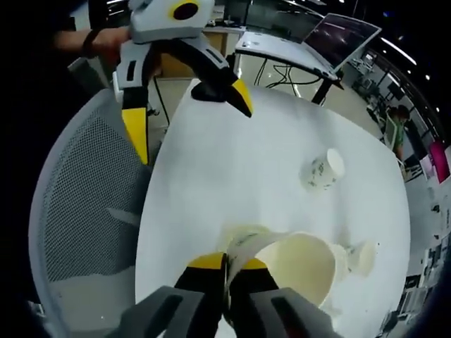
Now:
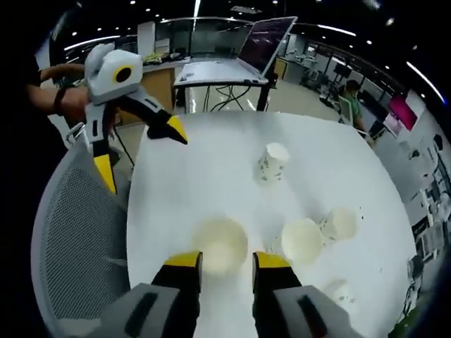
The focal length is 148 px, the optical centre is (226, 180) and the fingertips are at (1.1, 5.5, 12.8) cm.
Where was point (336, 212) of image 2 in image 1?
[366, 244]
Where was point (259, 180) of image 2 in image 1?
[306, 184]
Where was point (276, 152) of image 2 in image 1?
[334, 162]
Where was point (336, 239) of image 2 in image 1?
[353, 271]
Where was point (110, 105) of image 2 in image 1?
[156, 48]
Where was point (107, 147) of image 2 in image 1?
[145, 98]
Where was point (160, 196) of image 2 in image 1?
[193, 166]
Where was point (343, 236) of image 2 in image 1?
[360, 271]
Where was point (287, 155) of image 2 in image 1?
[342, 170]
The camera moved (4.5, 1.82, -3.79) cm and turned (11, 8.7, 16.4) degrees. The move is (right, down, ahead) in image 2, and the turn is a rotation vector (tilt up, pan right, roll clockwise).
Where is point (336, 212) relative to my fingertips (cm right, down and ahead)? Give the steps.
Same point in image 1: (366, 244)
Lens distortion: too large to triangulate
Depth by eye ≈ 21.0 cm
Right of the camera ≈ 19.9 cm
Down from the camera ≈ 5.8 cm
From the fingertips = (right, down, depth) - fingertips = (19.9, 5.8, 21.0) - (1.1, 5.5, 12.8) = (18.8, 0.3, 8.2) cm
Between the fingers? no
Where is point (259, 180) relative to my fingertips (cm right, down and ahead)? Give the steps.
Same point in image 1: (306, 184)
Lens distortion: too large to triangulate
Depth by eye ≈ 32.6 cm
Right of the camera ≈ 7.4 cm
Down from the camera ≈ 0.1 cm
From the fingertips = (right, down, depth) - fingertips = (7.4, 0.1, 32.6) - (1.1, 5.5, 12.8) = (6.3, -5.4, 19.8) cm
Between the fingers? no
